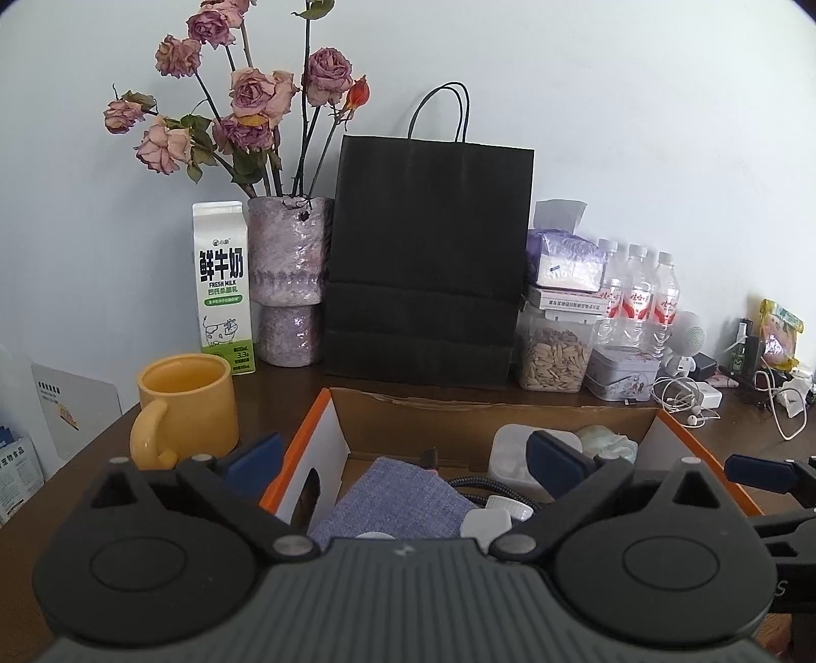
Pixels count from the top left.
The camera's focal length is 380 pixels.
Toward the cardboard box located at (350,427): must the yellow mug located at (188,415) shift left or right in the frame?

right

Is the black paper bag located at (429,238) too wide to fit between the fingers when they open to 600 mm?

no

If the robot picked up the yellow mug located at (188,415), would it need to carry it left or right to reach the black paper bag located at (429,238)?

right

From the camera's point of view, does the yellow mug located at (188,415) need to move closer or farther to get to the black paper bag located at (429,238)?

farther

